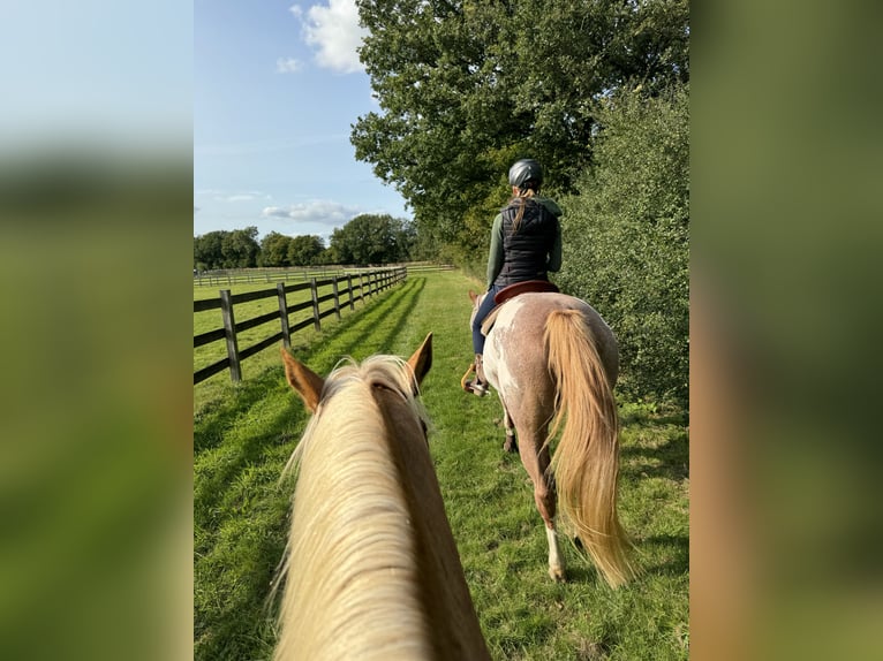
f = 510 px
[INFO] depth of the rider: 296cm
[INFO] the rider - width: 42cm
